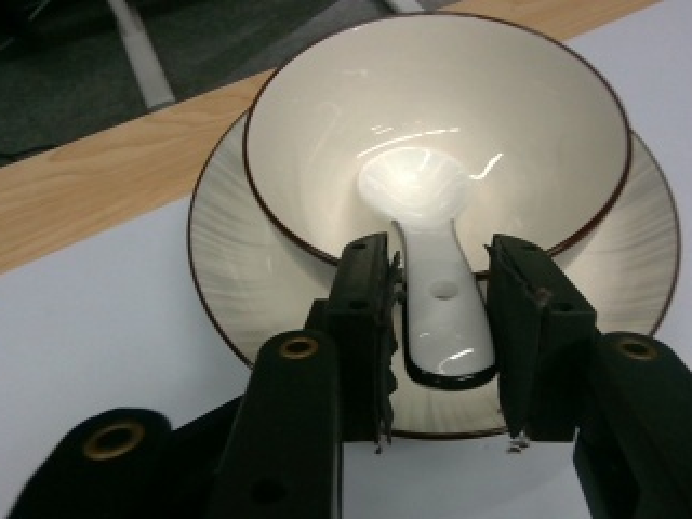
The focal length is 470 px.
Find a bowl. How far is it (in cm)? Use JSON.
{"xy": [457, 85], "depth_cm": 17.9}
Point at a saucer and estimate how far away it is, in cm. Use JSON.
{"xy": [260, 275], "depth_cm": 17.6}
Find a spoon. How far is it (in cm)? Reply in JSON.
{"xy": [414, 178], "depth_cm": 17.7}
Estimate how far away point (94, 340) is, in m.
0.18
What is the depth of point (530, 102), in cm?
16.8
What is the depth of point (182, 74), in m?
1.27
